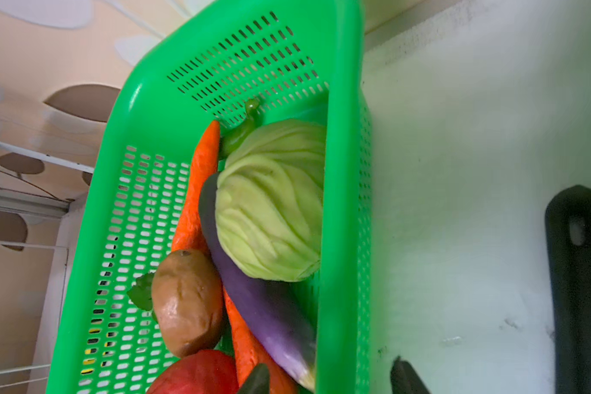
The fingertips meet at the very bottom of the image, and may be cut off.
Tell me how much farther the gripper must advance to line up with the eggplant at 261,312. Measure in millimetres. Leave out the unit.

69

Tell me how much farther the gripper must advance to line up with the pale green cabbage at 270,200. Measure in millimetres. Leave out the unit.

75

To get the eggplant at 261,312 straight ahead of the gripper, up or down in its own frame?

down

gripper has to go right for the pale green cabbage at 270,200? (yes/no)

no

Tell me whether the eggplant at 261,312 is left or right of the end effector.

left

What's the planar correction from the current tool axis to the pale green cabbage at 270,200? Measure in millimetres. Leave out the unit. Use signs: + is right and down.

[-30, -26]

